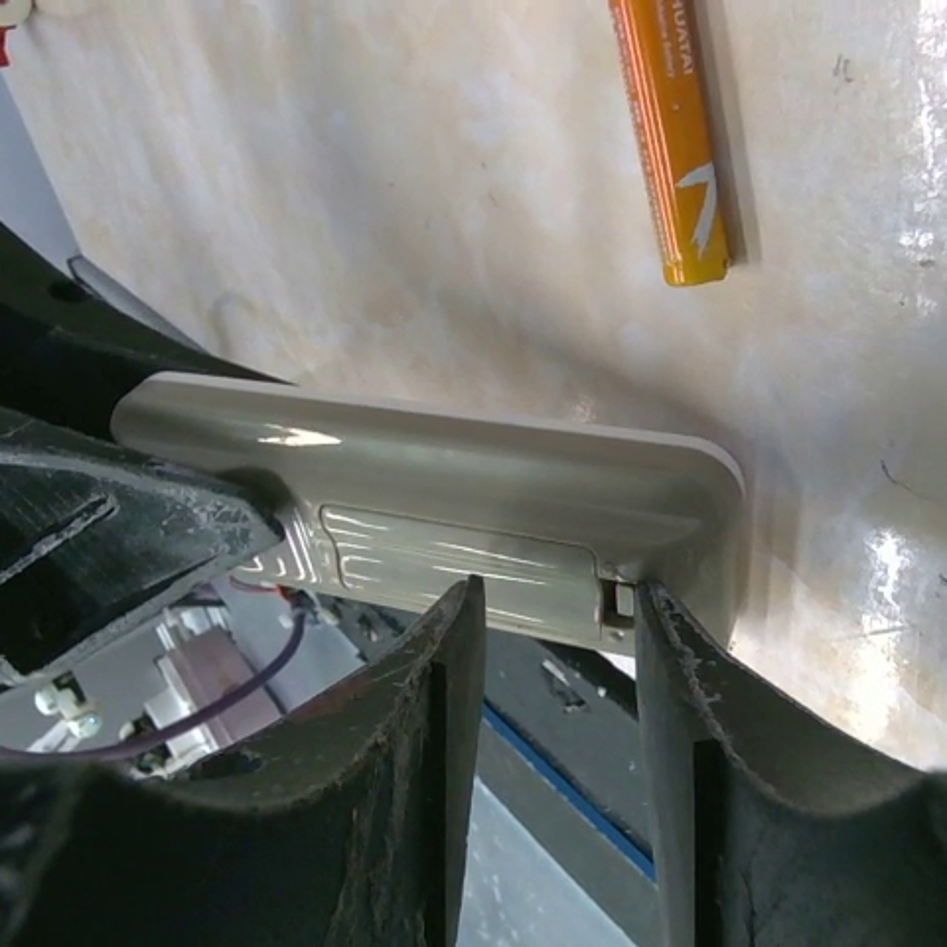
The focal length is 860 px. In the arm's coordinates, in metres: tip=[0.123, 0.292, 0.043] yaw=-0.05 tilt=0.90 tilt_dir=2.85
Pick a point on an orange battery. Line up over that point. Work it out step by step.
Orange battery: at (665, 97)
Spot straight below the gripper: (586, 581)
Offset right in the picture ~ -0.007 m, after correcting for the viewing angle (in raw pixels, the point is right of the landing spot)
Offset up in the picture ~ 0.077 m
Picture right, in the arm's axes = (cos(yaw), sin(yaw)) = (cos(-0.05), sin(-0.05)) = (0.999, -0.050)
Picture up, in the arm's axes = (-sin(yaw), cos(yaw)) = (0.050, 0.999)
Move = offset right * picture right + offset up * picture up = -0.007 * (0.999, -0.050) + 0.077 * (0.050, 0.999) = (-0.003, 0.077) m
Target = tip + move = (0.123, 0.292) + (-0.003, 0.077) = (0.120, 0.369) m
Distance to move = sqrt((-0.003)**2 + 0.077**2) = 0.077 m
Already lined up (within 0.02 m)? 0.077 >= 0.02, so no
